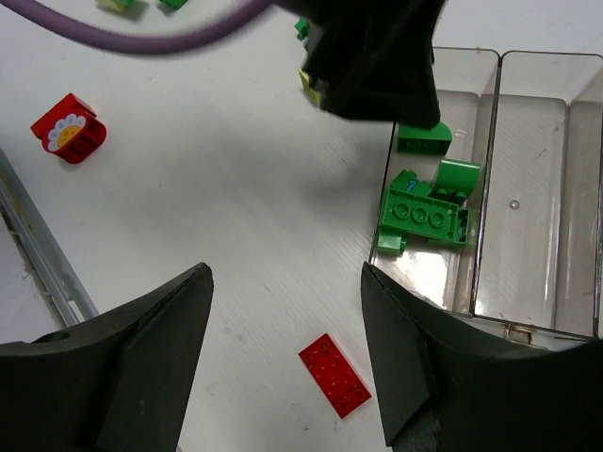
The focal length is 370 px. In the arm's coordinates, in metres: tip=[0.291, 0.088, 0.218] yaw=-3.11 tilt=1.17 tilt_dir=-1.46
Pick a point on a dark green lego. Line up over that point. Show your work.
Dark green lego: pixel (413, 140)
Going straight down, the gripper lands at: (331, 309)
Offset right in the picture ≈ 0.081 m
Offset up in the picture ≈ 0.152 m
Picture right, in the arm's axes = (cos(yaw), sin(yaw)) = (cos(-3.11), sin(-3.11)) = (-1.000, -0.032)
Picture up, in the arm's axes = (-sin(yaw), cos(yaw)) = (0.032, -1.000)
Move = offset right × picture right + offset up × picture up = 0.081 × (-1.000, -0.032) + 0.152 × (0.032, -1.000) = (-0.076, -0.155) m
New position = tip + move = (0.291, 0.088) + (-0.076, -0.155) = (0.215, -0.067) m
Length of the move = √((-0.076)² + (-0.155)²) = 0.173 m
Lined up before moving (within 0.02 m)? 0.173 ≥ 0.02, so no
